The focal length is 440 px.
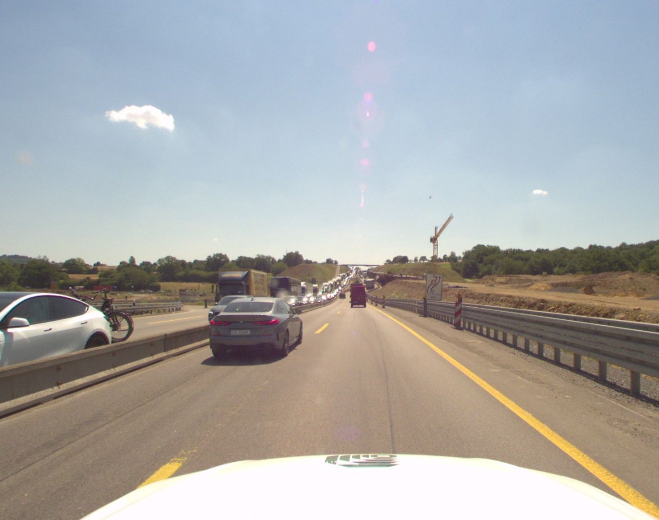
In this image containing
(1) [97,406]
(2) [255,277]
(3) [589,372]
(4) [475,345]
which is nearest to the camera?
(1) [97,406]

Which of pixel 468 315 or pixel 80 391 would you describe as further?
pixel 468 315

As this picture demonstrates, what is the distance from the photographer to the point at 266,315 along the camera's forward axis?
954 cm

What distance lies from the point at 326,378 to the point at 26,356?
489 cm

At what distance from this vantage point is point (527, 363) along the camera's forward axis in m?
9.11

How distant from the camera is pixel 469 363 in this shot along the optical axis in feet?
29.6

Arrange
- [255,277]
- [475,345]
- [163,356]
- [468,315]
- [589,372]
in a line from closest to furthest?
[589,372] → [163,356] → [475,345] → [468,315] → [255,277]

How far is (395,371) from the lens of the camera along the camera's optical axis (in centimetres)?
819

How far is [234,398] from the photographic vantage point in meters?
6.30

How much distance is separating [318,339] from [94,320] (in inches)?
262

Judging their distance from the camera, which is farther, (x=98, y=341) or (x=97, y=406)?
(x=98, y=341)

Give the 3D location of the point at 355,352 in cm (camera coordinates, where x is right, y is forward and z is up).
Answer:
(70, 1090, -231)

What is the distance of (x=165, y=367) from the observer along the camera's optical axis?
9.18 meters

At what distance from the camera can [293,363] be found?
9.38 meters

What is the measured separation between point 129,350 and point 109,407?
295cm

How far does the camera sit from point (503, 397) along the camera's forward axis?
6064 mm

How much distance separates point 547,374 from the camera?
7.86 metres

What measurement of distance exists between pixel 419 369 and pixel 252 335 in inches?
136

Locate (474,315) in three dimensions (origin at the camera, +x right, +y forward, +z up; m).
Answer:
(5.79, 16.88, -2.15)

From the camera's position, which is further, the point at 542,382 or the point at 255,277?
the point at 255,277

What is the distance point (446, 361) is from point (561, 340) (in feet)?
8.27

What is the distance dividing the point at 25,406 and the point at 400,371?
19.1ft

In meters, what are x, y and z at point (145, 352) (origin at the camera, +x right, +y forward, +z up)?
(-3.85, 9.44, -1.94)
